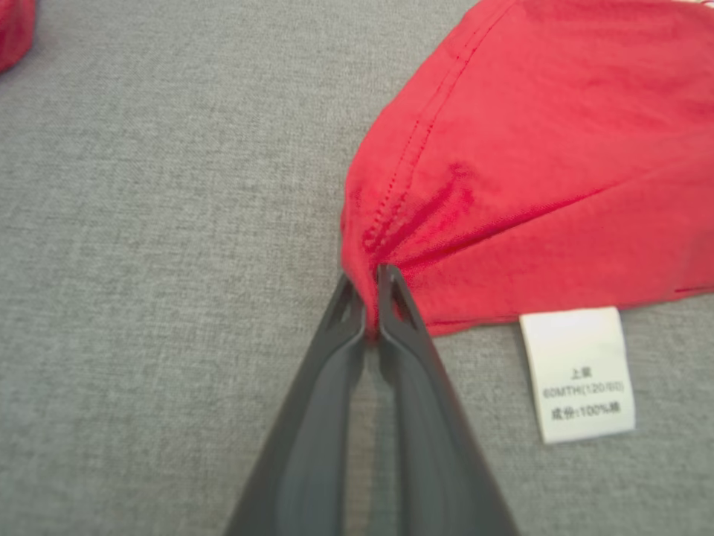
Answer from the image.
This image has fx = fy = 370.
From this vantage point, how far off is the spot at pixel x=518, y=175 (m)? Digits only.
0.122
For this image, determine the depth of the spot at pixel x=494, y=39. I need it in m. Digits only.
0.165
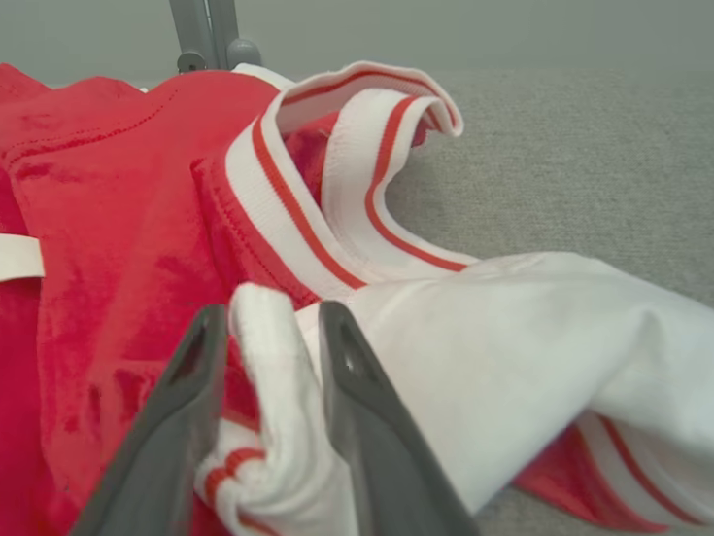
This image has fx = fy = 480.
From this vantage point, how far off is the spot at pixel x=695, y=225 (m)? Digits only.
0.210
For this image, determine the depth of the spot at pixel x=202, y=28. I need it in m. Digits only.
0.534
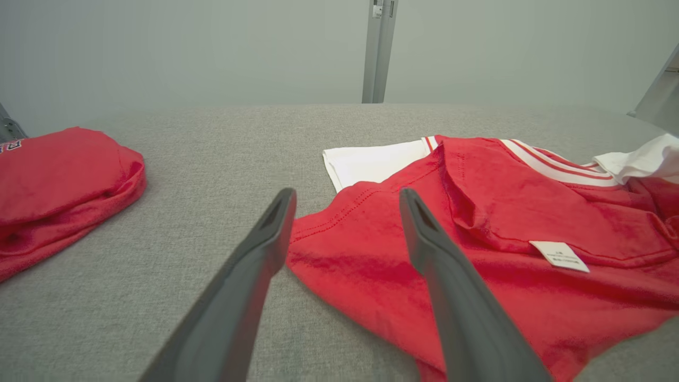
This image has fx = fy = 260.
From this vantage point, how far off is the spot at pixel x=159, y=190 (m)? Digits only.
0.239
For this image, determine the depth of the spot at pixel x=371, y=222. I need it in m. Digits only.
0.192
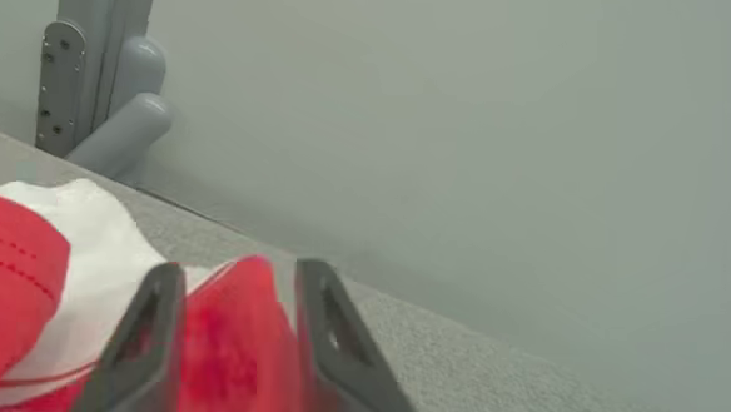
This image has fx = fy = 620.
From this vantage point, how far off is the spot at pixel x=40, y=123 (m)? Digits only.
0.519
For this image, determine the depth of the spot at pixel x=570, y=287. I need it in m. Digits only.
0.613
